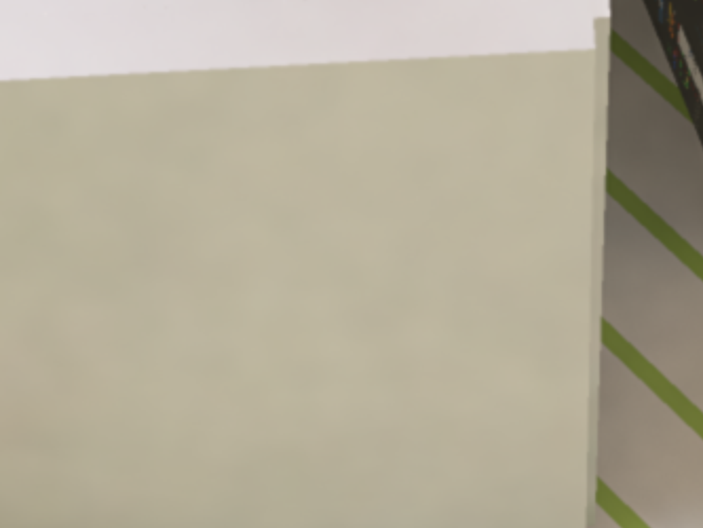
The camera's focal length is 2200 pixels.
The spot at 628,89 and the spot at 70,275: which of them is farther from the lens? the spot at 628,89
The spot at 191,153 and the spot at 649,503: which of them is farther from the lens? the spot at 649,503
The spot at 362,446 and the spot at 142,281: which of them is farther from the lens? the spot at 362,446
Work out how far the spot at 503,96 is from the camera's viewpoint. 45.3 cm
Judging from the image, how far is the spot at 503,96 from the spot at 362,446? 19.8 cm
